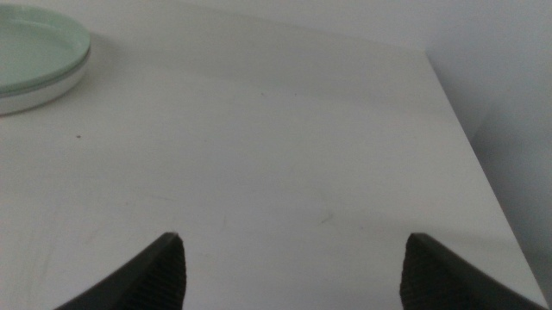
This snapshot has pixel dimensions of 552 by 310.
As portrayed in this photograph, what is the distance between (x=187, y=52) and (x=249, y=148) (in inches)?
7.83

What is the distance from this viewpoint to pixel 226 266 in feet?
0.833

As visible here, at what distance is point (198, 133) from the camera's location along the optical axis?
35.8cm

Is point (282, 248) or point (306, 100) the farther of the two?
point (306, 100)

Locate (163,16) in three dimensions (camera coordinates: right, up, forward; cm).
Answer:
(-15.2, 20.0, 55.6)

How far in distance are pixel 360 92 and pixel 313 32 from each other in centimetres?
18.1

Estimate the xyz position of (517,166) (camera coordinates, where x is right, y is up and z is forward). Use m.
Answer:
(0.355, -0.014, 0.561)

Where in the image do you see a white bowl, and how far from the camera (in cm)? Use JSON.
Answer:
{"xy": [35, 93], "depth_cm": 34.5}

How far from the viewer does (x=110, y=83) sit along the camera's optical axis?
0.403 m

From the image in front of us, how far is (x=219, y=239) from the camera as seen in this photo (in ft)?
0.884

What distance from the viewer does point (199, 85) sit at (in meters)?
0.427

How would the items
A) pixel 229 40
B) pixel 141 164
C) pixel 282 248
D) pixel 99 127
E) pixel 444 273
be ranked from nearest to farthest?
1. pixel 444 273
2. pixel 282 248
3. pixel 141 164
4. pixel 99 127
5. pixel 229 40

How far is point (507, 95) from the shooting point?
597 millimetres

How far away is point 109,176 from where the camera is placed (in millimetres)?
302

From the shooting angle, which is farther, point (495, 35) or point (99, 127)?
point (495, 35)

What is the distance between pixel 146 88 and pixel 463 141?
1.119 feet

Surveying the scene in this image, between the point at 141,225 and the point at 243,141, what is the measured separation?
0.126 metres

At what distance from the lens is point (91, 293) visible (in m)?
0.081
